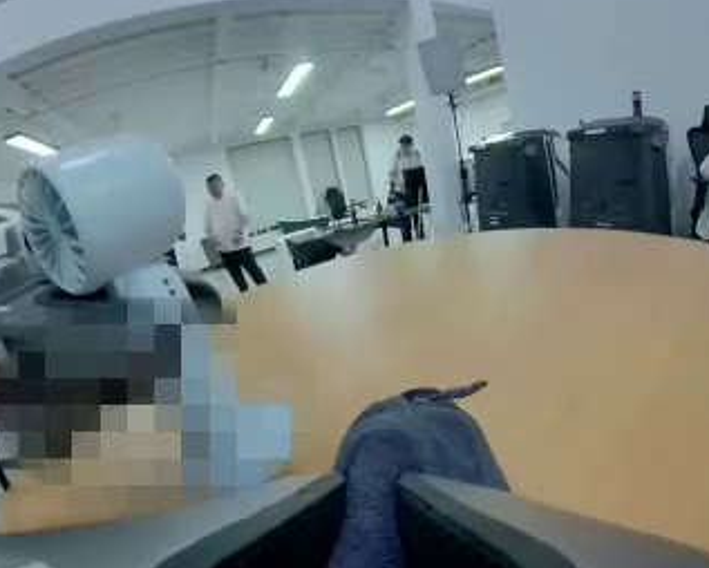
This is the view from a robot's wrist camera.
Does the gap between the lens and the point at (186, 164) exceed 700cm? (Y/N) N
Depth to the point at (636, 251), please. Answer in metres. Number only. 0.424
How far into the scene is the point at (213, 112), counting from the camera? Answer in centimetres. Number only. 410.2
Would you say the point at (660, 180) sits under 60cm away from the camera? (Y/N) N
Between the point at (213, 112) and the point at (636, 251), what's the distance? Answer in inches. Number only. 191.2
